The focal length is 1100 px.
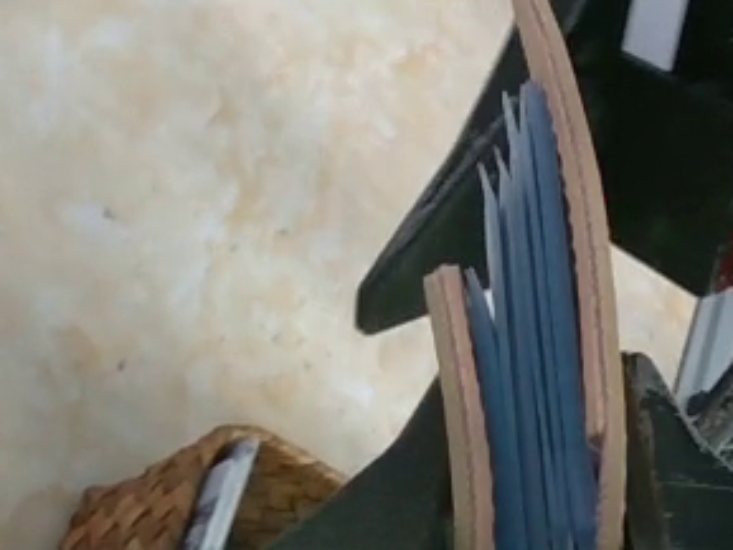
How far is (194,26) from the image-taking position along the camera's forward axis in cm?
50.9

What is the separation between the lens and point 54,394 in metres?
0.395

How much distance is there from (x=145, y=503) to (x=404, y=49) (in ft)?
1.125

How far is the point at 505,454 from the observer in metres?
0.109

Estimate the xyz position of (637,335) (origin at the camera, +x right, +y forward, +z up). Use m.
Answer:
(0.166, 0.655, -0.037)

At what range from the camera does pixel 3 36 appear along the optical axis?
0.438 meters

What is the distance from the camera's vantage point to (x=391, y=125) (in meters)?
0.575

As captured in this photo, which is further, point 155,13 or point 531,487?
point 155,13

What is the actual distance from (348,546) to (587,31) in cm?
18.2

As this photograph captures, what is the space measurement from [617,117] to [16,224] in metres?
0.236

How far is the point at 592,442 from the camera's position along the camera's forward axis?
108 mm

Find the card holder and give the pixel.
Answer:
(597, 264)

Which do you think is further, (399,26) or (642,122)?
(399,26)

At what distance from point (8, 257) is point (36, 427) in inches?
2.39

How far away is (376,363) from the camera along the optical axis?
50.1 cm

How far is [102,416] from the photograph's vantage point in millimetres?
402

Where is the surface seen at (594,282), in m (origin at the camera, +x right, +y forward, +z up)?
(0.024, 0.115, -0.001)

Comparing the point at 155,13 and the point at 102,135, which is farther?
the point at 155,13
